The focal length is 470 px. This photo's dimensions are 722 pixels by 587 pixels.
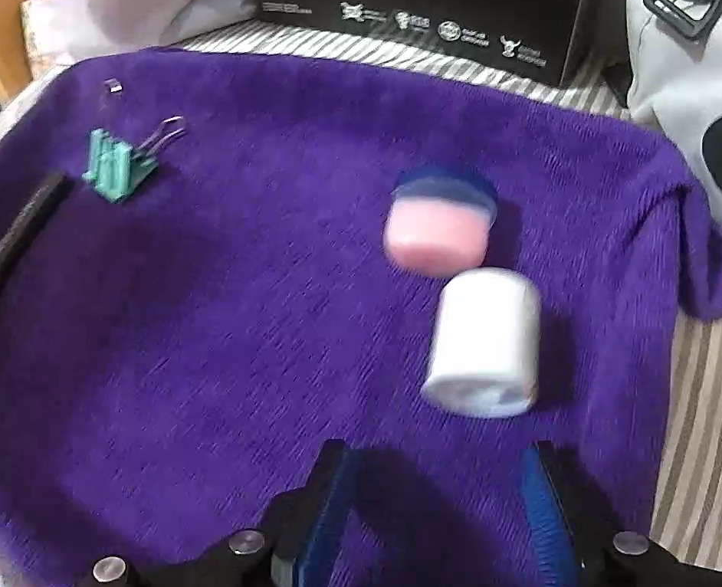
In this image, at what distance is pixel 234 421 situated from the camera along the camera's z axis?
13.8cm

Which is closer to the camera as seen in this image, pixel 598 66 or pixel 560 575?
pixel 560 575

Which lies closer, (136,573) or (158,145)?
(136,573)

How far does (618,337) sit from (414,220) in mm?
73

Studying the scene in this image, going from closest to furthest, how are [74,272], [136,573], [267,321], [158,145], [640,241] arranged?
[136,573], [640,241], [267,321], [74,272], [158,145]

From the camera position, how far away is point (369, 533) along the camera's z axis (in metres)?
0.12

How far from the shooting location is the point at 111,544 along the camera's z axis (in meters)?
0.12

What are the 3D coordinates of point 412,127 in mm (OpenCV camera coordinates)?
(18, -65, 175)

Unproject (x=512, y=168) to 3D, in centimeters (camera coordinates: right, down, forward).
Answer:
(5.4, -4.7, 16.3)

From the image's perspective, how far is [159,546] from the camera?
11.9cm

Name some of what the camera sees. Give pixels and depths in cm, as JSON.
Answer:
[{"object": "blue lid", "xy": [447, 185], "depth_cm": 15.3}, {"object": "white cylinder", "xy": [483, 352], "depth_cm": 11.2}]

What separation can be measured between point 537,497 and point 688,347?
93 mm

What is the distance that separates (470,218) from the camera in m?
0.15

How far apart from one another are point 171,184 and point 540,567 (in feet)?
0.67

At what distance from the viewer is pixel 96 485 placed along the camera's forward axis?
0.13 m

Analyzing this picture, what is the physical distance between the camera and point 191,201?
0.19 m

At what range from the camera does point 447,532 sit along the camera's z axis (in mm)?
113

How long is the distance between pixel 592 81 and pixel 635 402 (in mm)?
204
